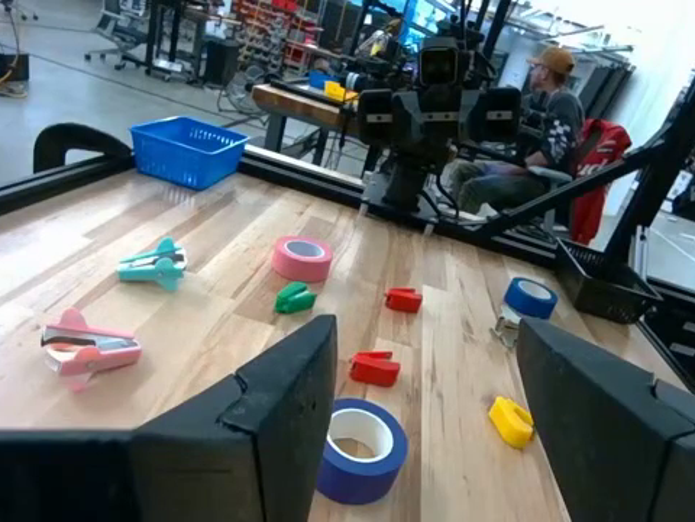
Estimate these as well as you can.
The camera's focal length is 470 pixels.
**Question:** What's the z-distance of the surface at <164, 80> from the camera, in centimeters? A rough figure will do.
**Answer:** 436

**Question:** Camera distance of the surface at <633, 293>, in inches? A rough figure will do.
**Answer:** 24

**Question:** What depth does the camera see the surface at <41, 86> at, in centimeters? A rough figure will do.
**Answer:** 370

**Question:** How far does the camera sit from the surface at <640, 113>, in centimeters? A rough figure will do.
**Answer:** 365

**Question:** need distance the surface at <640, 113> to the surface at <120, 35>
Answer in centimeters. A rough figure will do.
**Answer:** 472

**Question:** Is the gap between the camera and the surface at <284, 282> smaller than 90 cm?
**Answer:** Yes

